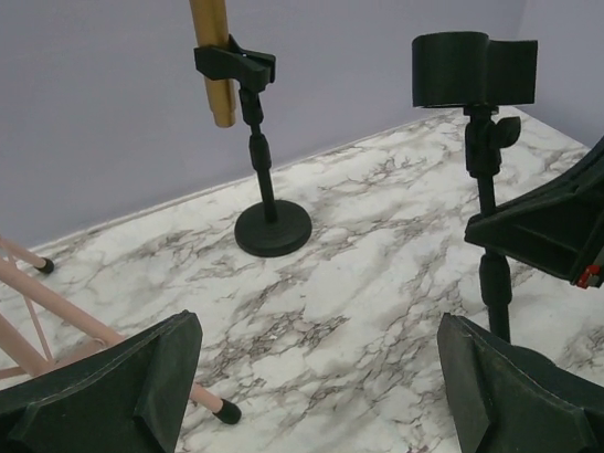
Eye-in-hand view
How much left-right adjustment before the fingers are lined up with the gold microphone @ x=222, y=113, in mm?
Around 128 mm left.
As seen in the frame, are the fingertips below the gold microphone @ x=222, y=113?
Yes.
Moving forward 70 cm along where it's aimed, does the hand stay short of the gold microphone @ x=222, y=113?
no
